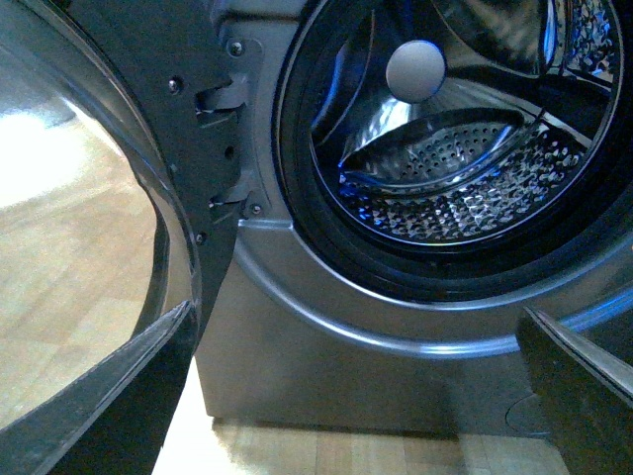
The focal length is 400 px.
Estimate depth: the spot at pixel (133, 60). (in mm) I'd estimate 219 mm.
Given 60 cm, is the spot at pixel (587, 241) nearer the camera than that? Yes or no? Yes
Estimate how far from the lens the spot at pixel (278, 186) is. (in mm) It's 389 mm away.
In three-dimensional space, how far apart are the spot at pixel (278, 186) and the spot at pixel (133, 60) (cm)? Looks like 18.8 cm.
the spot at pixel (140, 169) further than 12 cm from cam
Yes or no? Yes
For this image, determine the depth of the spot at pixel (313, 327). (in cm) Maybe 48.4 cm.
